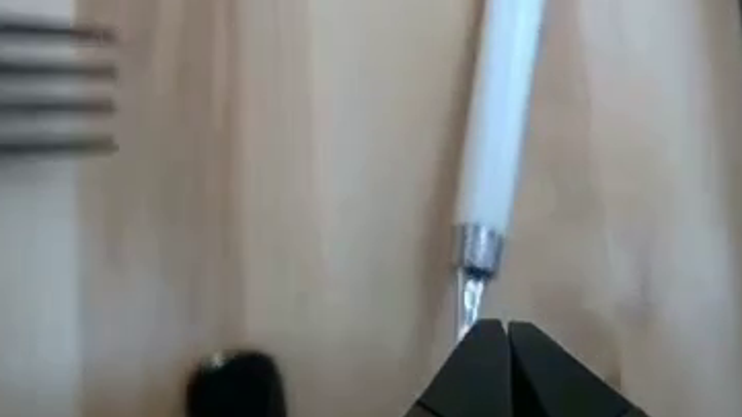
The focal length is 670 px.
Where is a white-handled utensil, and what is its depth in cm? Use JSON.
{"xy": [498, 111], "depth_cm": 15.4}
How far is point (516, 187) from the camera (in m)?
0.164
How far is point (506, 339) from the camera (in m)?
0.097
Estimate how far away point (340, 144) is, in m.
0.136
